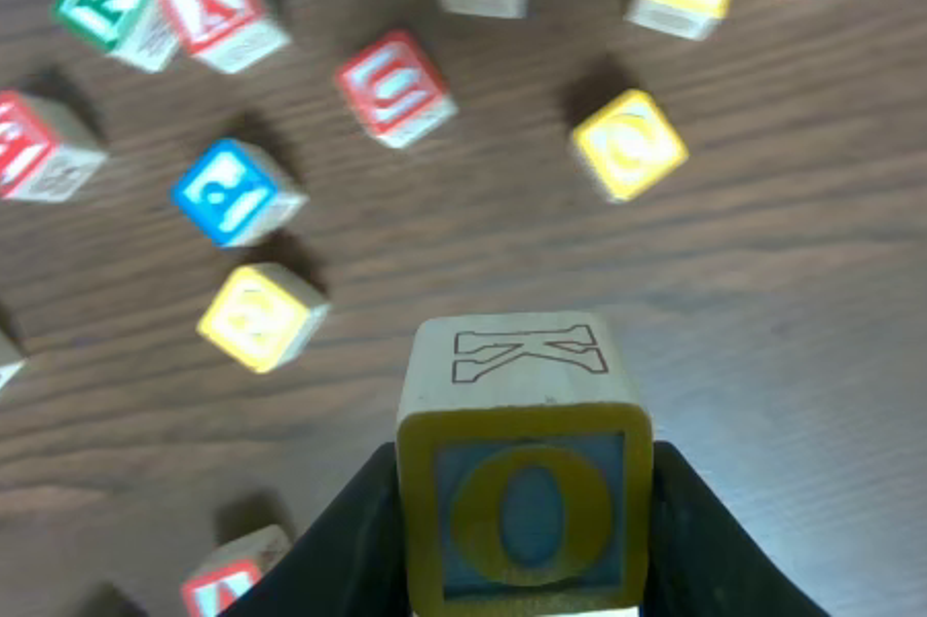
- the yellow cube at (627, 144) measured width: 1.3 inches
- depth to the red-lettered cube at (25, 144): 9.7 inches
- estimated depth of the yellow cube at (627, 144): 9.5 inches
